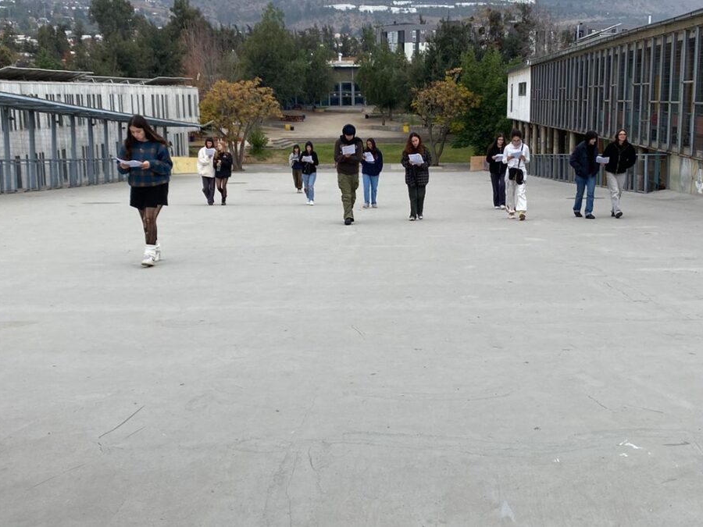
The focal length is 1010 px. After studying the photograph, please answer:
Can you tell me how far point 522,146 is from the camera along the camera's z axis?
1736cm

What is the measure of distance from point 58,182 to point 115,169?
7.96 meters

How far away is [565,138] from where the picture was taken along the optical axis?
59370 mm

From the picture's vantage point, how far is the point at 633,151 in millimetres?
17496

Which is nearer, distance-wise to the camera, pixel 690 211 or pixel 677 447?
pixel 677 447

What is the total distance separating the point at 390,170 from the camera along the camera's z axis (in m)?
66.1

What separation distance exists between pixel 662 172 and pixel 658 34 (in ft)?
17.1

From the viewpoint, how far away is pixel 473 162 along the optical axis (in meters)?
70.4

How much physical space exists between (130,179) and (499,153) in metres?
9.91

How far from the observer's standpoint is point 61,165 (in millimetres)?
33552

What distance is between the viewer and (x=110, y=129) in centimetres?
5480

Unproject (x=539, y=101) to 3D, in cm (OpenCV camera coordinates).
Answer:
(1151, -991, 6168)

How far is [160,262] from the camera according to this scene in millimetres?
12136

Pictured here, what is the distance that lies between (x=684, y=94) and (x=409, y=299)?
72.1 ft

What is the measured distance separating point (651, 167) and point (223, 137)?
47.1 metres

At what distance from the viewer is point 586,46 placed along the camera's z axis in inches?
1772

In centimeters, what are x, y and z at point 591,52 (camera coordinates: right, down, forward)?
(1071, -941, 4482)

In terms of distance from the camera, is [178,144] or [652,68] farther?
[178,144]

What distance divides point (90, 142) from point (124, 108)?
84.9 feet

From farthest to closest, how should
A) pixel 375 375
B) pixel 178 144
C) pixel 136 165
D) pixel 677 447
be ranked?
pixel 178 144
pixel 136 165
pixel 375 375
pixel 677 447

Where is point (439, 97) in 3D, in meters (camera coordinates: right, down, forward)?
(6.66, -12.62, 76.49)

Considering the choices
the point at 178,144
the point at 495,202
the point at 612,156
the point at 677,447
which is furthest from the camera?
the point at 178,144

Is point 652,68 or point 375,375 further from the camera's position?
point 652,68
